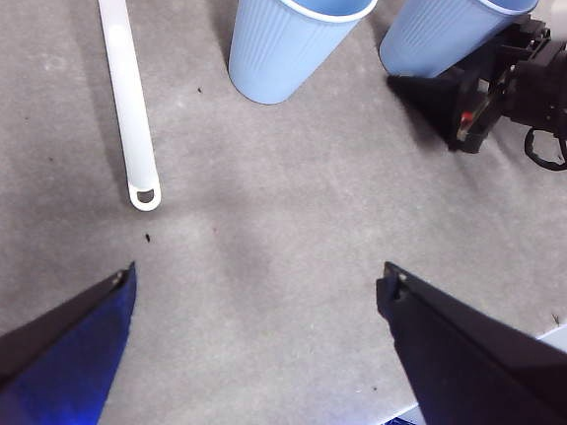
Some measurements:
How far would my fingertips travel in a straight line to get to the handle at (143,178)? Answer: Roughly 18.3 cm.
Advance the TCP 50 cm along its approach direction: would it remain short of the cup at (272,59)? Answer: No.
To get my fingers lined up with the cup at (272,59), which way and how far do I move sideways? Answer: About 0.8 cm to the right.
